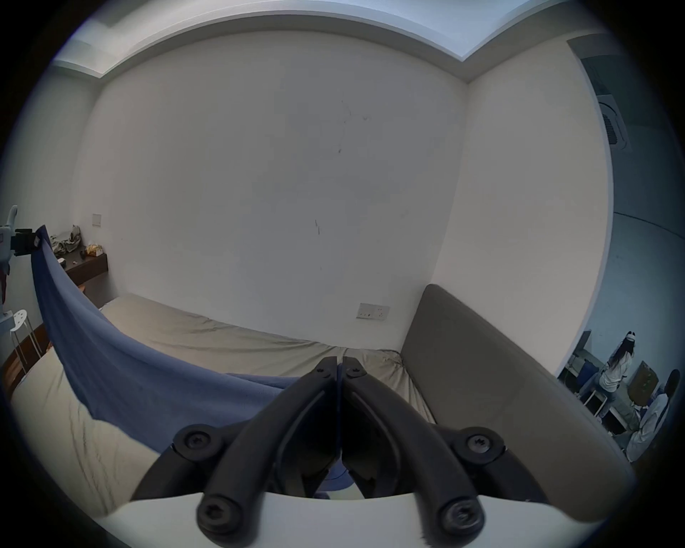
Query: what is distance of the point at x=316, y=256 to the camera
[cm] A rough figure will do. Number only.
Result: 100
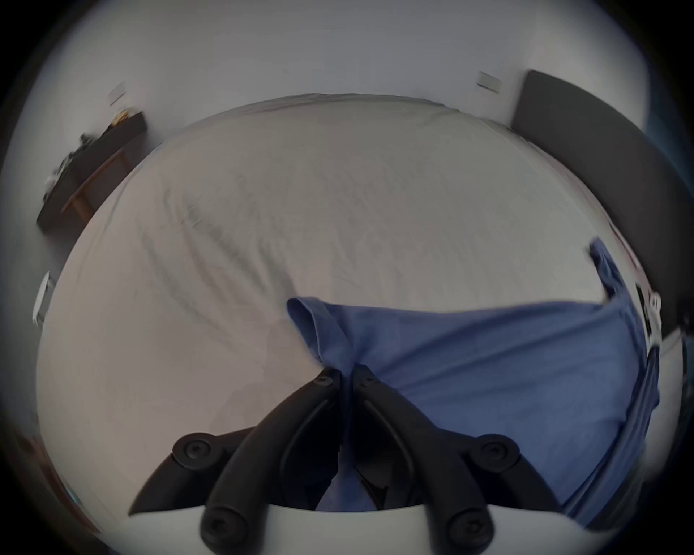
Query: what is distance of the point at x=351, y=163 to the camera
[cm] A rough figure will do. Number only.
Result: 26
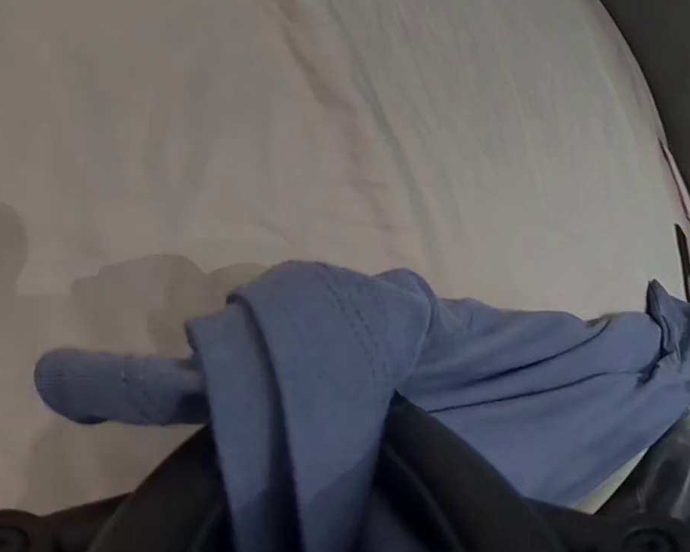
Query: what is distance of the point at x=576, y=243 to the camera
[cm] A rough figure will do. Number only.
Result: 33
